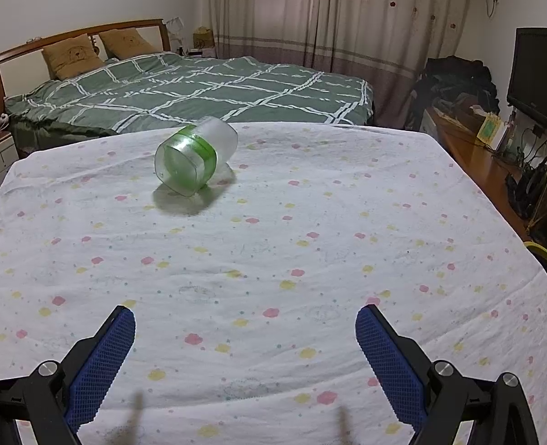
what depth is the flowered tablecloth at x=245, y=276 at
Answer:
18.1 cm.
please estimate depth for point x=459, y=214
Answer:
27.9 cm.
What is the distance between the camera and point x=304, y=89?
Answer:
137.8 cm.
Point x=92, y=389 is it farther from camera than point x=250, y=197? Answer yes or no.
Answer:
No.
Measure point x=142, y=78 to the flowered tablecloth at x=245, y=276, straight line.
Answer:
184.0 cm.
